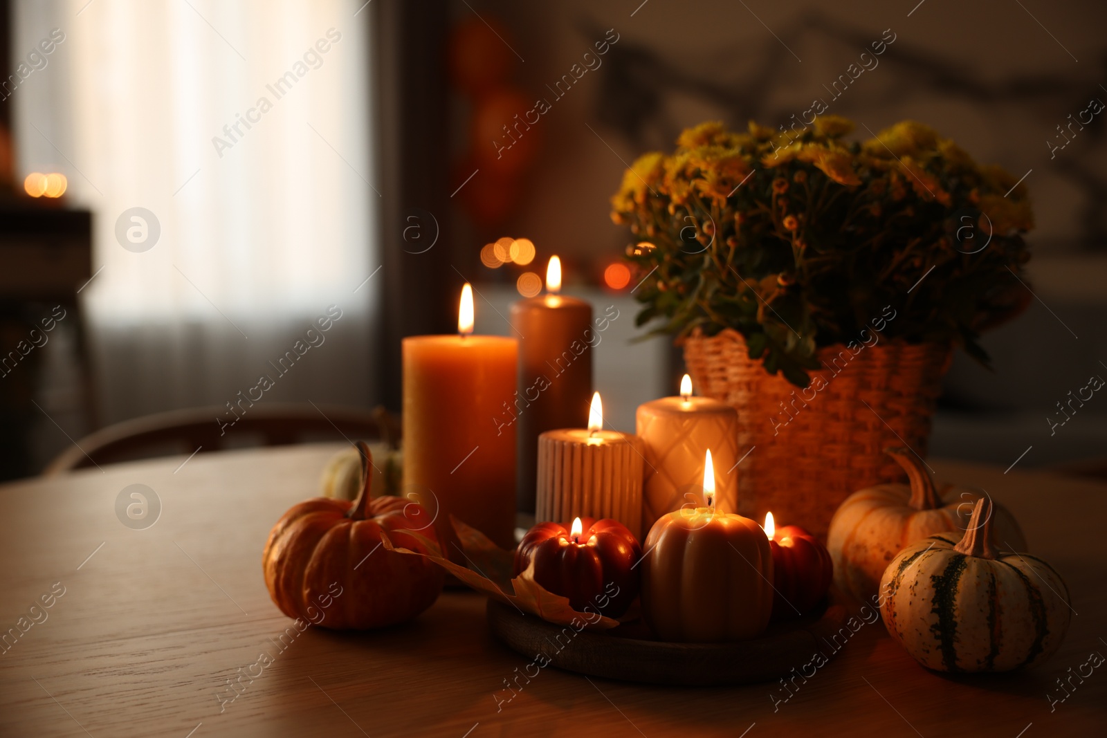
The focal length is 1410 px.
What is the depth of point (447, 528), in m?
0.900
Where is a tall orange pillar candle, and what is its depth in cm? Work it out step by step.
Position in the image: (461, 426)
Edge pixels: (454, 552), (463, 289)
Span in pixels = √((463 − 454)² + (552 − 289)²) = 263 px
Actual span ≈ 16.7 cm
Depth = focal length × actual span / span in pixels = 1410 × 16.7 / 263 = 89.5 cm
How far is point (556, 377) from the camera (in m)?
0.944
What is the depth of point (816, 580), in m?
0.813
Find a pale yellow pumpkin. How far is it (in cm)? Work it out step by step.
Position in the image: (900, 523)
Edge pixels: (827, 548), (984, 492)
Span in pixels = √((984 − 827)² + (548 − 492)²) = 167 px
Actual span ≈ 10.3 cm
Depth = focal length × actual span / span in pixels = 1410 × 10.3 / 167 = 87.0 cm
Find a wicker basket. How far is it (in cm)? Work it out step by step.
Position in the image: (819, 420)
Edge pixels: (739, 429), (932, 407)
Span in pixels = √((932 − 739)² + (429 − 407)²) = 194 px
Actual span ≈ 13.2 cm
Depth = focal length × actual span / span in pixels = 1410 × 13.2 / 194 = 95.9 cm
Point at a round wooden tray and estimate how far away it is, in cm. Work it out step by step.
Position in the image: (668, 656)
Edge pixels: (492, 630), (830, 653)
Span in pixels = √((830 − 492)² + (653 − 630)²) = 339 px
Actual span ≈ 18.6 cm
Depth = focal length × actual span / span in pixels = 1410 × 18.6 / 339 = 77.4 cm
